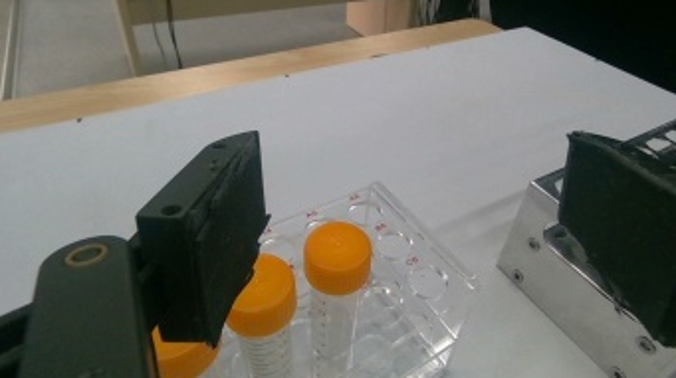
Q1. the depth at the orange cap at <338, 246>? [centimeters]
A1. 13.0

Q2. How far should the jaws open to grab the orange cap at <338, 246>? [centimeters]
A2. 1.9

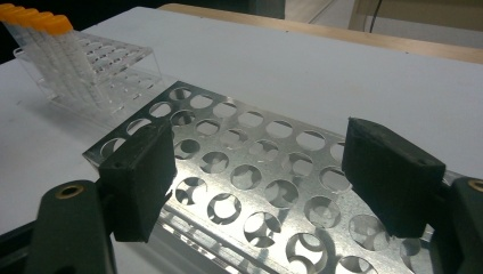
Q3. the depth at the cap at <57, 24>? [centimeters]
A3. 22.4

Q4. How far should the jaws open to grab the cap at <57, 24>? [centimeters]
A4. 2.2

